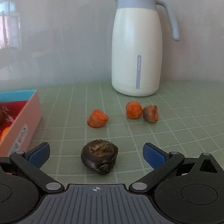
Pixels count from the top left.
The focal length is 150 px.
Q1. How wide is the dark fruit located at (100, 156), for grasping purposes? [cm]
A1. 4.3

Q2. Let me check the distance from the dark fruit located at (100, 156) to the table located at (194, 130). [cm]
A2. 18.5

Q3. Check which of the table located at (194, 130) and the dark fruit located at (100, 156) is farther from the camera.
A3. table

